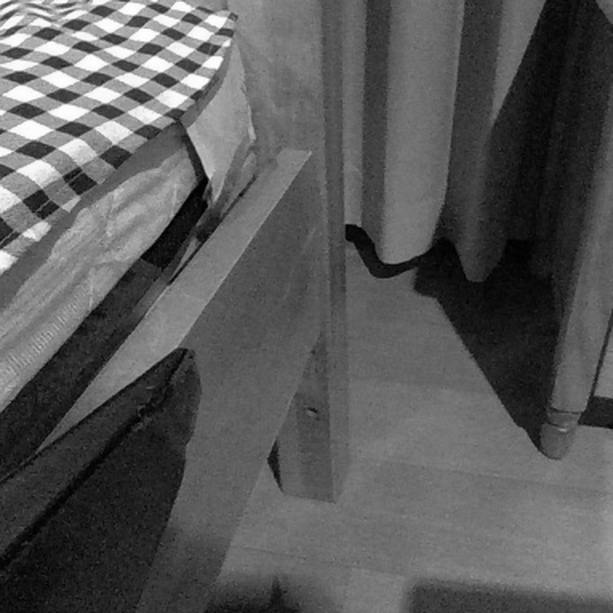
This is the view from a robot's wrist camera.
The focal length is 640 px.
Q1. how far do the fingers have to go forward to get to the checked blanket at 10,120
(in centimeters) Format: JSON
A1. {"result_cm": 15.2}

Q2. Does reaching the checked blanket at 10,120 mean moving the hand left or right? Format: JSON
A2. {"result": "left"}

